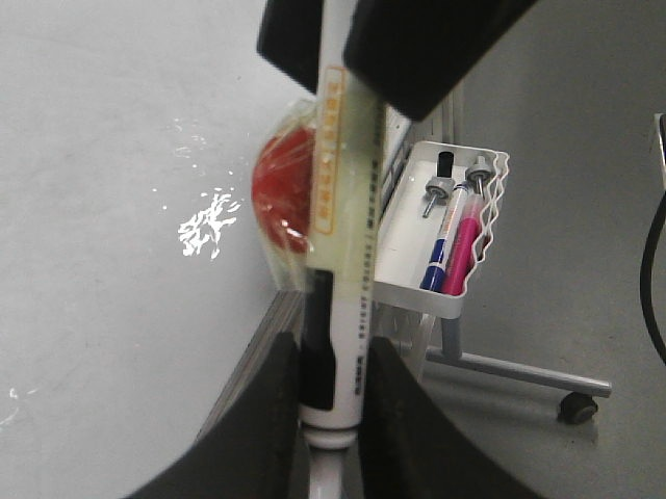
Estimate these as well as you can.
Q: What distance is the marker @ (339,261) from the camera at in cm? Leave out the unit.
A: 10.7
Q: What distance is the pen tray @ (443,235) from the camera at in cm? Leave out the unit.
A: 45.5
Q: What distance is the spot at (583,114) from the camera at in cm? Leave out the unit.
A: 167.1
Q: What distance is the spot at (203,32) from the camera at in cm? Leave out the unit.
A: 24.6
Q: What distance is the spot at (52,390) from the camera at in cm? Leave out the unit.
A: 15.3
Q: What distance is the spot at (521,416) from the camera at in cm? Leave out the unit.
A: 104.7
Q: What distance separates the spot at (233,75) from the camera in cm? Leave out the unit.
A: 24.7
